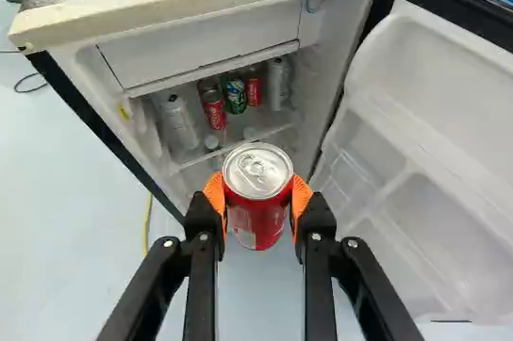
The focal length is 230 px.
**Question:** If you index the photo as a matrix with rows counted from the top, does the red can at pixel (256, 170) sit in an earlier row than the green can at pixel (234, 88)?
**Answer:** No

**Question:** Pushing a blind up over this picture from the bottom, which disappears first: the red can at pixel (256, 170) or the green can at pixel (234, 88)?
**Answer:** The red can

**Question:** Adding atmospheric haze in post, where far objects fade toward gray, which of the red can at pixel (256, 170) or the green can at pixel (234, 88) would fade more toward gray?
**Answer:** The green can

